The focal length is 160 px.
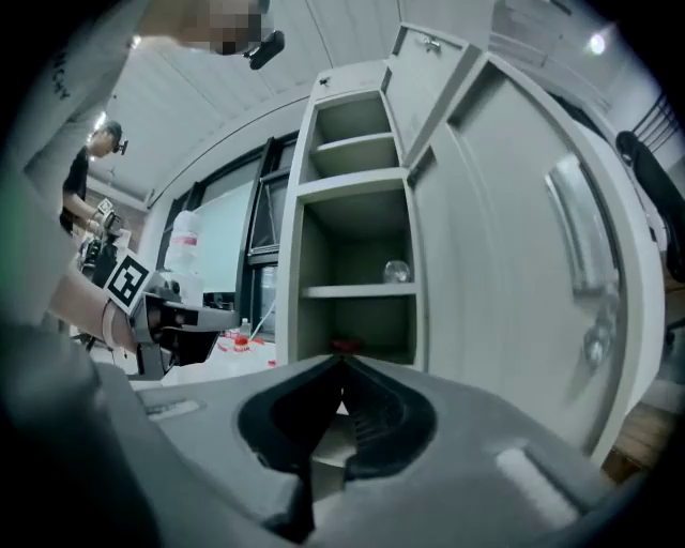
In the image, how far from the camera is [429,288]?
249 mm

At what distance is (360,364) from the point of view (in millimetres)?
93

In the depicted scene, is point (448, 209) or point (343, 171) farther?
point (343, 171)

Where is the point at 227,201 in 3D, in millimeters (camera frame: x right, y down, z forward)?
(-1437, -915, 1656)

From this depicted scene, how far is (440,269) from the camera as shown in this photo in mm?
221

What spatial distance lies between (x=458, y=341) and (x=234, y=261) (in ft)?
5.86

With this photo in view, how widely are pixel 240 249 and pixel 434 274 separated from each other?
5.042 feet

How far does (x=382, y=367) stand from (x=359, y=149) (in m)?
0.58

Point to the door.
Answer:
(514, 257)

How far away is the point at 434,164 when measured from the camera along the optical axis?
0.21m

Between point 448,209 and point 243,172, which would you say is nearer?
point 448,209

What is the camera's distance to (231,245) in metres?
1.50

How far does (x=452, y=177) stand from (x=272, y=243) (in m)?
1.57

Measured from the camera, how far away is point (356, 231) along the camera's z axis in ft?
2.04

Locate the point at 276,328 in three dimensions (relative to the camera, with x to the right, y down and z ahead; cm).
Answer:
(-13.9, 11.0, 31.6)

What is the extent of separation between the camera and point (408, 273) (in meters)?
0.37

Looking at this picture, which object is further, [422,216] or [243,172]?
[243,172]

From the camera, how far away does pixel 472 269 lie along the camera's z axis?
155 millimetres
